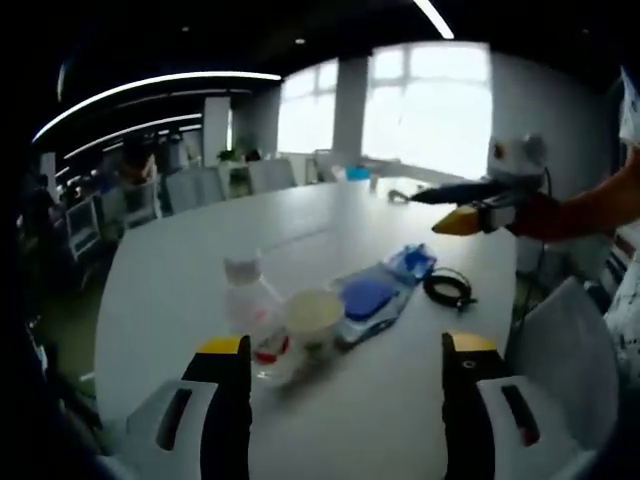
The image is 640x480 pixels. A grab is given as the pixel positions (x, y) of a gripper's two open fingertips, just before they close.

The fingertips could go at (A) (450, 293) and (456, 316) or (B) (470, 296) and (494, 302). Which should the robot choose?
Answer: A

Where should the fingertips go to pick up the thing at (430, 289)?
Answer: [[453, 292], [461, 315]]

